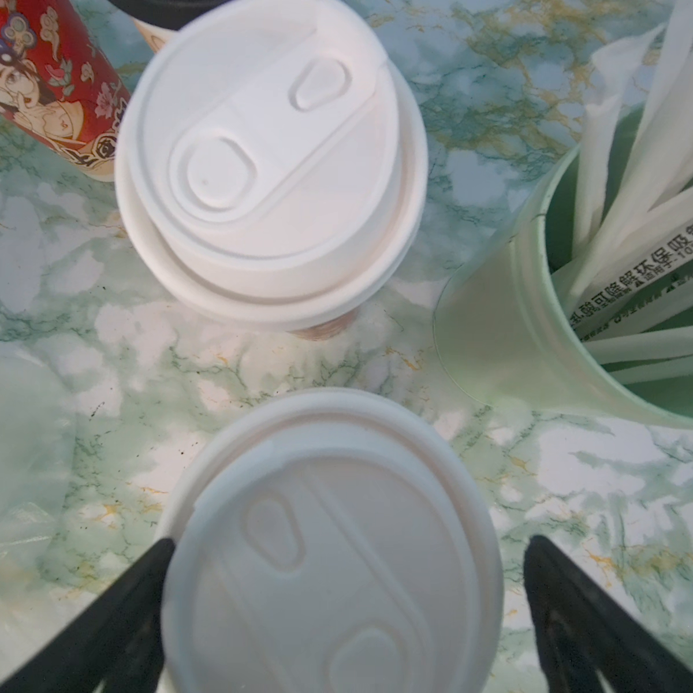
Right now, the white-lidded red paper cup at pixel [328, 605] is 0.012 metres from the gripper tips.
